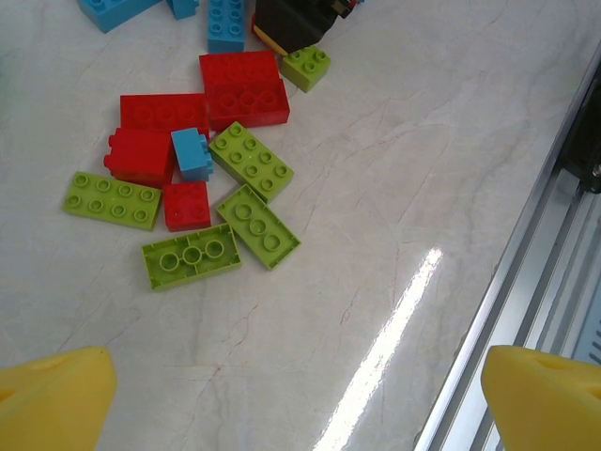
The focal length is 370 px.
Query: Is it wrong to say that the blue lego located at <226, 13> sits right of the lime green lego located at <100, 197> from the camera's point of view?
Result: no
Query: To stop the blue lego located at <226, 13> from being pushed sideways into the lime green lego located at <100, 197>, which side of the blue lego located at <226, 13> should a stopper go on, left or right, as the camera sees it?
Result: left
Query: Taking image rows numbered from the top, is the row of the blue lego located at <226, 13> minus the row of the lime green lego located at <100, 197> positive or negative?
Result: negative
